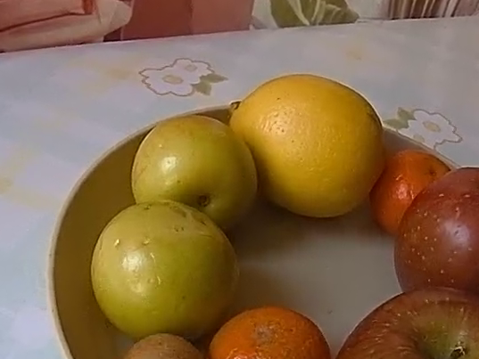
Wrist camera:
Is the 3 centimeters finger gap wide enough to fit the lemon? Reply YES or NO.
=> NO.
Toward the green apple at pixel (191, 159), how far does the lemon at pixel (309, 131) need to go in each camera direction: left/right, up/down, forward/back? I need it in centimetres.
=> 4.4 centimeters left, 1.2 centimeters down, 1.1 centimeters back.
